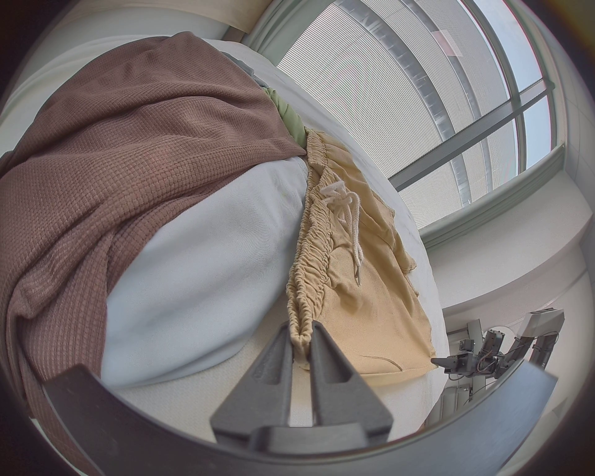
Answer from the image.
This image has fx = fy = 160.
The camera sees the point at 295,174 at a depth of 16.2cm.
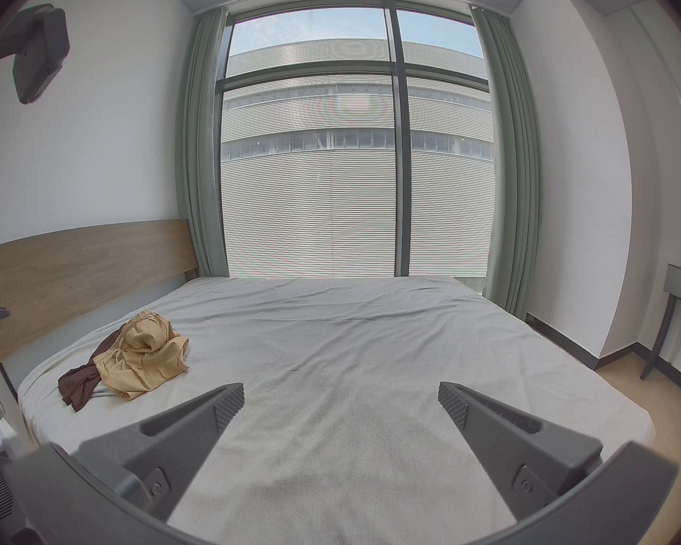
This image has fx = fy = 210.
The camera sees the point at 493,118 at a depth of 114.8cm.
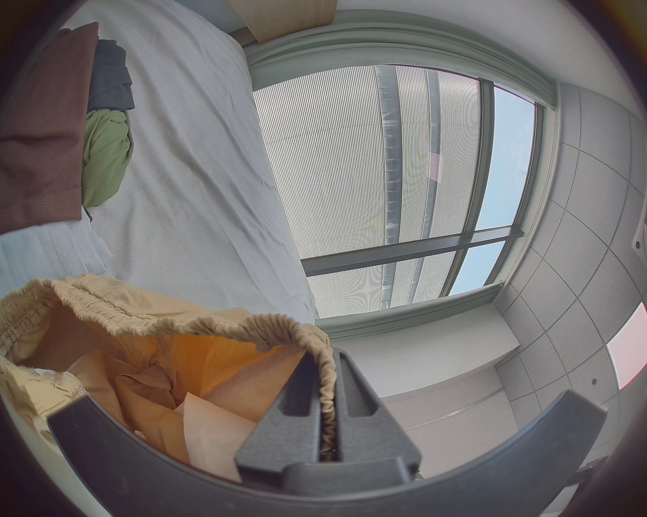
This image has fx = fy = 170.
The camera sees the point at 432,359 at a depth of 167.6cm.
